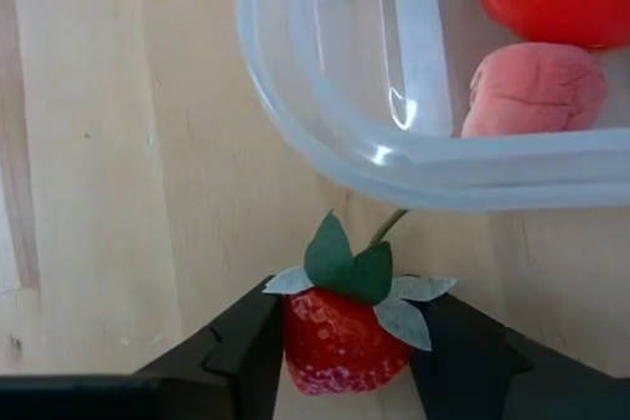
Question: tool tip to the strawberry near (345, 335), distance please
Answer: 2.6 centimetres

